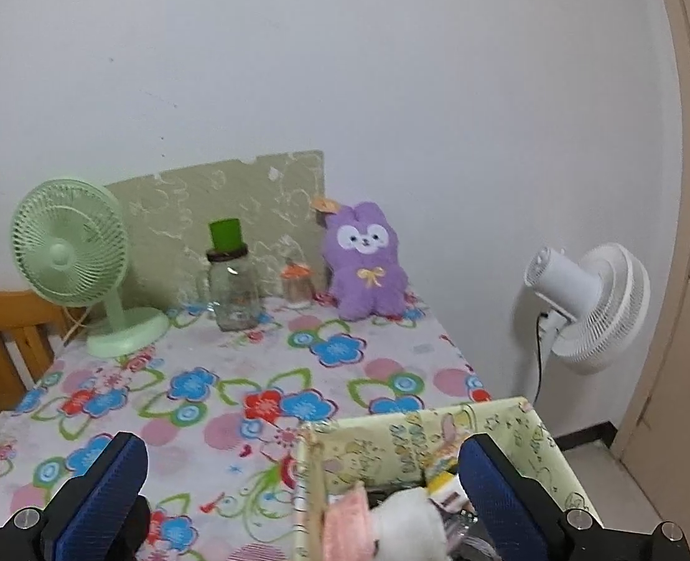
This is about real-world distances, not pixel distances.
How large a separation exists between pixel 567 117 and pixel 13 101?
1216 mm

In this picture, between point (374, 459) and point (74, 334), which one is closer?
point (374, 459)

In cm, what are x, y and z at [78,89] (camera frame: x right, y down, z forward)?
(-50.6, -40.6, 55.8)

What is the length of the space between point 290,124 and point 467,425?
23.31 inches

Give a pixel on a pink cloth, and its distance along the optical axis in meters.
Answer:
[349, 537], 0.219 meters

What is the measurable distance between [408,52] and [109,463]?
0.777 m

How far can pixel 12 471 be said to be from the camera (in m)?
0.301

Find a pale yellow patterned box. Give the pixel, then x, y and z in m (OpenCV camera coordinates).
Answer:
(430, 518), at (0.060, 0.152, 0.210)

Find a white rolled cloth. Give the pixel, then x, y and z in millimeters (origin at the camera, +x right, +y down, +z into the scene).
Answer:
[408, 543], at (45, 163, 199)

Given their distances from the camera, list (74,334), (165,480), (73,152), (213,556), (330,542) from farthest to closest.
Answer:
(74,334) > (73,152) > (165,480) > (213,556) > (330,542)

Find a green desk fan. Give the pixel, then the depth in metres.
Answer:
[75,269], 0.472 metres

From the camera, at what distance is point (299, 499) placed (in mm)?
211

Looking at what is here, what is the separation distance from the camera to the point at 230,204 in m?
0.706

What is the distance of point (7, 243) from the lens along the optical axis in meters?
0.619

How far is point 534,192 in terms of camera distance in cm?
78.2

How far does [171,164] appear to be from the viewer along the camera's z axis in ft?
2.156

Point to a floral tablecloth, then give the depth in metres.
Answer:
(206, 388), 0.486 metres

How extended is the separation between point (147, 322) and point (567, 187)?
3.146 ft

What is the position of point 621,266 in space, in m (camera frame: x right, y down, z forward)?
(0.556, -0.048, 0.622)

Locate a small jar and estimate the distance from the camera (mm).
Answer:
[299,282], 687 mm

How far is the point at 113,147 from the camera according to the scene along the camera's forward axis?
62.0 centimetres

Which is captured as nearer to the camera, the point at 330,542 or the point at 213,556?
the point at 330,542

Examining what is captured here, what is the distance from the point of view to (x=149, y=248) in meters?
0.705
